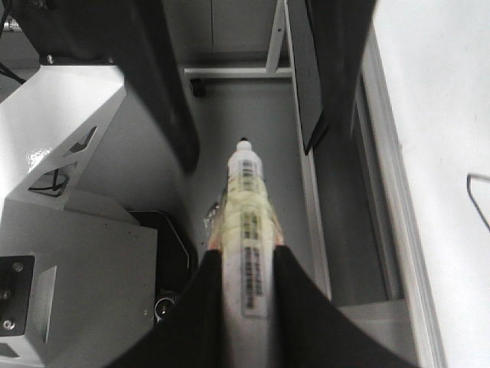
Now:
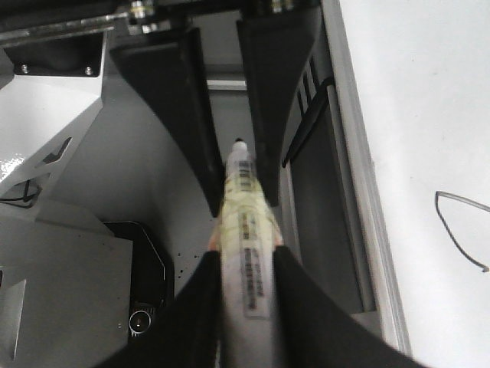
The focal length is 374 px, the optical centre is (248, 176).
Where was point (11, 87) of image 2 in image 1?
[38, 78]
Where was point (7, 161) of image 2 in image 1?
[36, 150]
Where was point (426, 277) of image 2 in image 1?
[457, 262]
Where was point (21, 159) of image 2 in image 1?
[49, 149]
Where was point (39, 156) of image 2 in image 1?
[66, 145]
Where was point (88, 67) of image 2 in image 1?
[111, 56]
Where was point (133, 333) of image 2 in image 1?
[159, 319]
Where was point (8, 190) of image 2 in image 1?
[37, 179]
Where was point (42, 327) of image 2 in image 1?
[72, 312]
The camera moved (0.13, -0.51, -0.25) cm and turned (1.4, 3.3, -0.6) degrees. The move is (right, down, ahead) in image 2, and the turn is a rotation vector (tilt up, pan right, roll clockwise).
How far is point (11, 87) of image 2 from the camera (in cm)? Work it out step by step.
Same point in image 1: (38, 78)
Lens distortion: small
With the camera's turn undone = (38, 78) rotated by (-1.4, -3.3, 0.6) degrees = (11, 82)
Parallax in y = 82 - 87 = -5 px, too small to triangulate
Estimated depth ≈ 44.7 cm
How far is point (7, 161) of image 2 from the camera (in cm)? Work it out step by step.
Same point in image 1: (36, 150)
Lens distortion: small
With the camera's turn undone = (36, 150) rotated by (-1.4, -3.3, 0.6) degrees = (7, 156)
Parallax in y = 156 - 161 = -5 px, too small to triangulate
Estimated depth ≈ 45.5 cm
